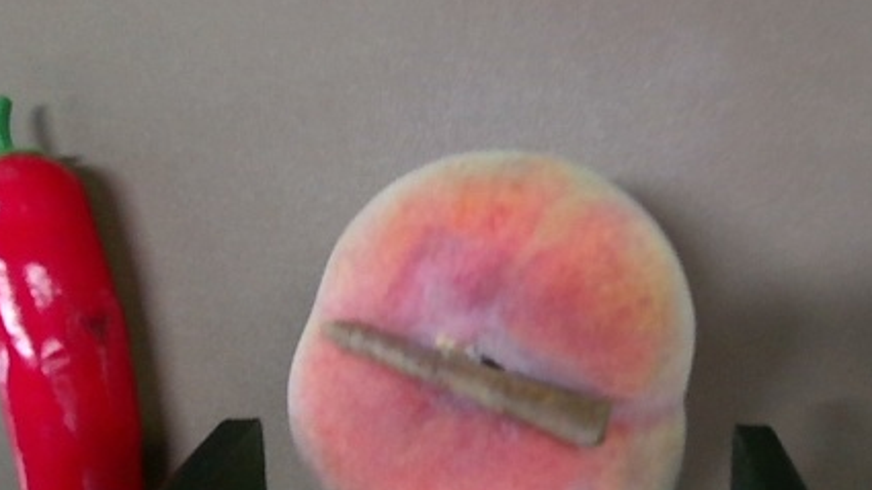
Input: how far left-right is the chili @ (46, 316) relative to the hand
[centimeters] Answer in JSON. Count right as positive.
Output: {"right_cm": -11.1}
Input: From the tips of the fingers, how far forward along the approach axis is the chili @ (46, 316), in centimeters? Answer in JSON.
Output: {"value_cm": 2.8}
